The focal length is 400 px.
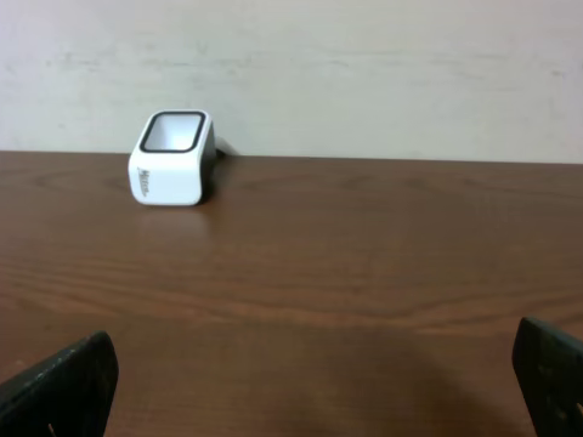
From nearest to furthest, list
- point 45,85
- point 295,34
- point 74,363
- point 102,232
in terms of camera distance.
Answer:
point 74,363, point 102,232, point 295,34, point 45,85

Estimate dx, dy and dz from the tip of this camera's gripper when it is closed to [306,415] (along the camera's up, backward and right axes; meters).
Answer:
(-0.094, -0.162, 0.007)

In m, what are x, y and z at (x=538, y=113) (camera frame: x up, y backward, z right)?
(0.149, -0.542, 0.351)

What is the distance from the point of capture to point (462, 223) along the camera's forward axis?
44.7 cm

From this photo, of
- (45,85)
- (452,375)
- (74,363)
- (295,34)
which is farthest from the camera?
(45,85)

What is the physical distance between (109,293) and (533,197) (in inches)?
19.90

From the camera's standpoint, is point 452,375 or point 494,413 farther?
point 452,375

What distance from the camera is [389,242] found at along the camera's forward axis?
1.385 feet

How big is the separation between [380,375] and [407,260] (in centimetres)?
14.5

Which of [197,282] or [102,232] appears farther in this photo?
[102,232]

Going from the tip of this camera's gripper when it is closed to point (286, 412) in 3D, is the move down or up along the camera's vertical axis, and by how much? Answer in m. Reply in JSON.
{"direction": "down", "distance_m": 0.093}

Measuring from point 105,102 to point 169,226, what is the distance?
250 mm

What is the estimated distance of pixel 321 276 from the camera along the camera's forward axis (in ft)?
1.23

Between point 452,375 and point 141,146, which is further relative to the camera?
point 141,146

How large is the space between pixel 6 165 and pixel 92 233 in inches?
10.70

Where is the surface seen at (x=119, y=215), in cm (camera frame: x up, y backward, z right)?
(0.4, -48.0, -20.6)

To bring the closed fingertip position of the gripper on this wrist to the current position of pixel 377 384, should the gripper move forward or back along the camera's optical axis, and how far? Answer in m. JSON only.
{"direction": "forward", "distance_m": 0.179}

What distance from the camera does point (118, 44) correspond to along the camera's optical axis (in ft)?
1.75

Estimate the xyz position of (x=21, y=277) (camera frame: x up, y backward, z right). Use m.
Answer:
(-0.057, -0.388, -0.261)

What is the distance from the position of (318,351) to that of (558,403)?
0.23 meters

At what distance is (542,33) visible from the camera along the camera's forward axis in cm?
49.0

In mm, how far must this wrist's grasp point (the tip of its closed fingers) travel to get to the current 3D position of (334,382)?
200

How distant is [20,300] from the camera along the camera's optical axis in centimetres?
36.1

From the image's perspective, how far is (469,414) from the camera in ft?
0.82

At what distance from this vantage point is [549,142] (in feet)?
1.84

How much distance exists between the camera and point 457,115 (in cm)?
55.4

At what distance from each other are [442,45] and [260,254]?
1.193ft
